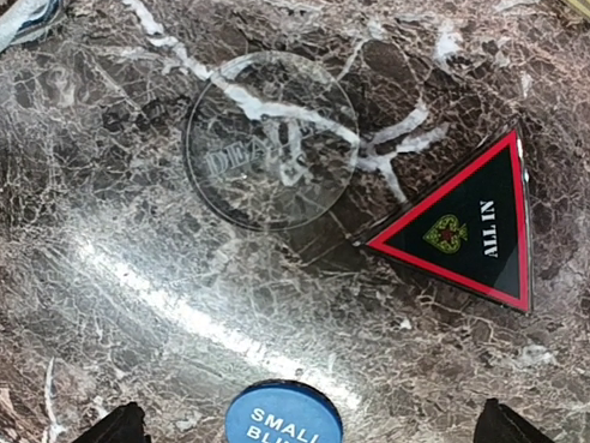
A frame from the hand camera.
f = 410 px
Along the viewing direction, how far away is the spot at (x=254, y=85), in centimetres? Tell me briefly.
Around 13.5 cm.
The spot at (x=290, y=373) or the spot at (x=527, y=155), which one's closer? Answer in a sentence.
The nearer one is the spot at (x=527, y=155).
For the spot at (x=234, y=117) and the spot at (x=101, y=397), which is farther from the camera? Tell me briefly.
The spot at (x=101, y=397).
